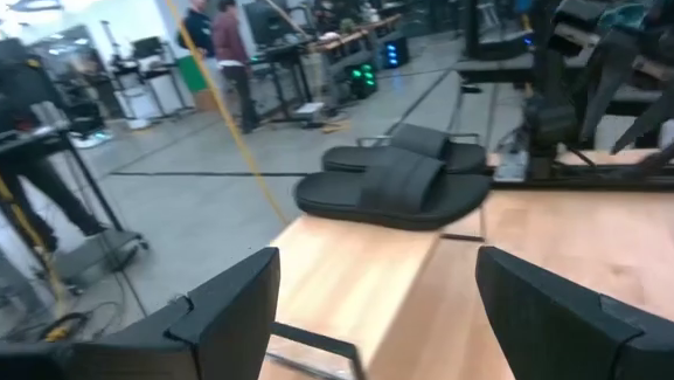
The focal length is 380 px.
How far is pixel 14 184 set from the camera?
2.211 meters

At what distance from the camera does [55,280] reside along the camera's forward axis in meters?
2.295

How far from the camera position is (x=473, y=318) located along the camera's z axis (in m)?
0.478

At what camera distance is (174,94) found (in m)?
5.751

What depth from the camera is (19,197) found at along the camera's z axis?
2.251 meters

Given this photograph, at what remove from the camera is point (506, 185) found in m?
0.747

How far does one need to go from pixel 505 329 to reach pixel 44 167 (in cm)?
300.8

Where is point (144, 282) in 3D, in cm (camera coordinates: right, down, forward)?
(-118.3, 56.8, 232.5)

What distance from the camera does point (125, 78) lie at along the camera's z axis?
5.331 metres

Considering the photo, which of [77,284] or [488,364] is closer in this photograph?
[488,364]

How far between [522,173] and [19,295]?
2.582 meters

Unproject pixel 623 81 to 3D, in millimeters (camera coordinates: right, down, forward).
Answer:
(229, -87, 296)

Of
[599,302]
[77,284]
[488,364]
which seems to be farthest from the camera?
[77,284]

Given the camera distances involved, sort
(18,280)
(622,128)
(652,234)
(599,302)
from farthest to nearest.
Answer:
(18,280), (622,128), (652,234), (599,302)

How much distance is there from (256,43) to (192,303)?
503.8cm

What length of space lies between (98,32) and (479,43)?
17.737 ft

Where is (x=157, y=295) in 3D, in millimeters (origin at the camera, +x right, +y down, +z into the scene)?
(-1036, 606, 2177)

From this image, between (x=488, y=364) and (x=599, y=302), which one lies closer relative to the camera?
(x=599, y=302)

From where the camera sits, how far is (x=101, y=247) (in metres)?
2.623

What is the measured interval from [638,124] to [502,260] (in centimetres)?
28.9

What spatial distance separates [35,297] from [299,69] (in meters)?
3.832

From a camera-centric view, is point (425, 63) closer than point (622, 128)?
No

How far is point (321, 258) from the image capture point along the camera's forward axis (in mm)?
421
